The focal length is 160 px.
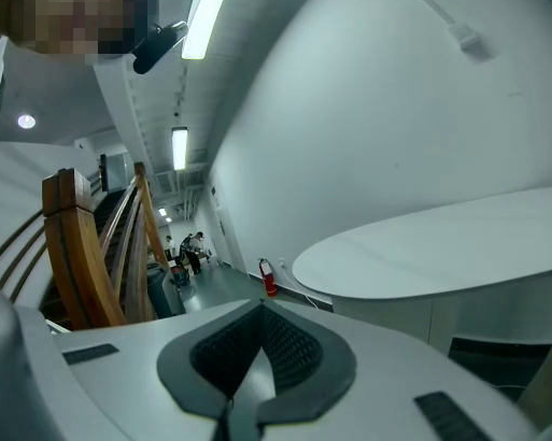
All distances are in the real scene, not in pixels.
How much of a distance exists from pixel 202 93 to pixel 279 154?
1.346 m

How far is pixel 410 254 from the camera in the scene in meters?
0.281

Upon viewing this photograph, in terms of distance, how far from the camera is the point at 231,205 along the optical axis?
2465mm

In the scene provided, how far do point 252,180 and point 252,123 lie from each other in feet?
1.909

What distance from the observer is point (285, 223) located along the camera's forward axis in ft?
4.689

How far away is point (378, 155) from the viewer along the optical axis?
0.659 metres

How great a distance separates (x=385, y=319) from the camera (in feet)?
0.819

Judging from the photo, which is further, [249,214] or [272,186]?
[249,214]

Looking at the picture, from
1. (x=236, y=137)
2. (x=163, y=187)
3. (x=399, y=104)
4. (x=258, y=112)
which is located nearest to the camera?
(x=399, y=104)

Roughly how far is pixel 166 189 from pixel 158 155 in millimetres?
1421

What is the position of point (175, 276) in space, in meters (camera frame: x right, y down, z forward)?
(-2.133, 1.214, 3.020)

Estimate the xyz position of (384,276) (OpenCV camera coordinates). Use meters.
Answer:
(0.190, 0.098, 0.248)

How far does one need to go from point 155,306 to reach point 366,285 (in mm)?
1942

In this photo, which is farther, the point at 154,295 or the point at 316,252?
the point at 154,295

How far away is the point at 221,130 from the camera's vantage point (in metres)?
2.051

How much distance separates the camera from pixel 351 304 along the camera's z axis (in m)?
0.306

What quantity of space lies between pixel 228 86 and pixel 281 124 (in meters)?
1.155

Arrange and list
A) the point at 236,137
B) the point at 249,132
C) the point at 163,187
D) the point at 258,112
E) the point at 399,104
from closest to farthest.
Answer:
the point at 399,104 → the point at 258,112 → the point at 249,132 → the point at 236,137 → the point at 163,187

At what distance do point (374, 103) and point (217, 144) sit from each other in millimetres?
2249

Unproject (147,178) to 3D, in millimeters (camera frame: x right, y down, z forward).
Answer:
(-2469, -834, 2584)

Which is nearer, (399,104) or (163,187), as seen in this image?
(399,104)

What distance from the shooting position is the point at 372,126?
63.2cm

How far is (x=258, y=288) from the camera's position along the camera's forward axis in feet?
7.184
